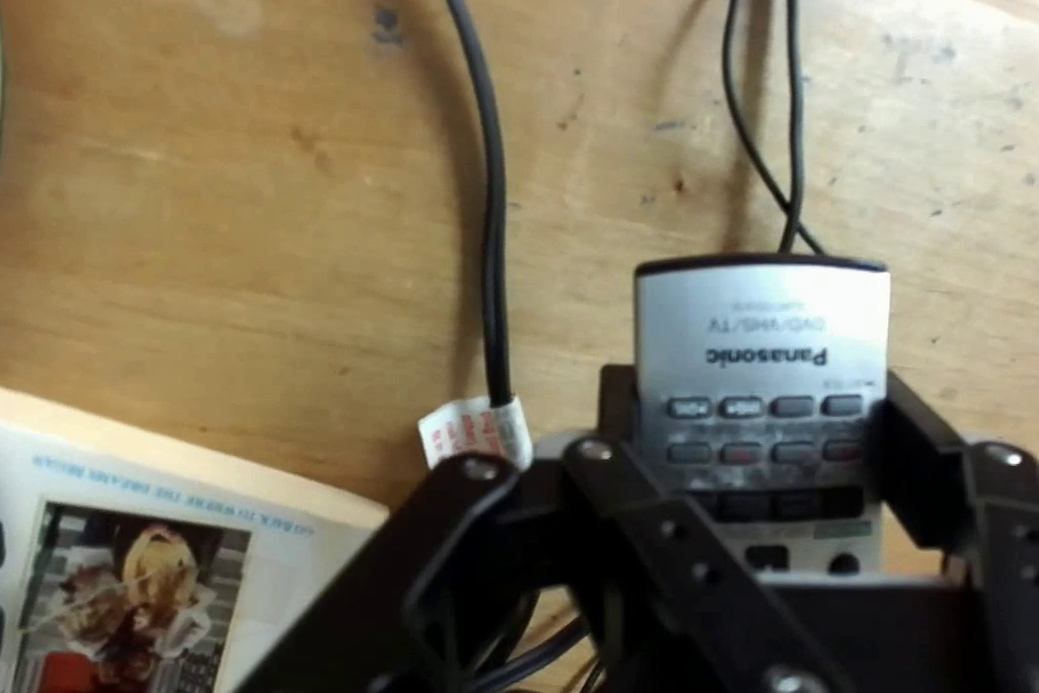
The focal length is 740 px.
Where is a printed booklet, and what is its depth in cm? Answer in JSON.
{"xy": [149, 551], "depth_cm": 19.3}
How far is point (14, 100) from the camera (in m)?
0.172
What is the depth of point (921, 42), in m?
0.233
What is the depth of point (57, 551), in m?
0.186
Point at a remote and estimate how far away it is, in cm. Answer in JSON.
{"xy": [761, 332], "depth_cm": 14.6}
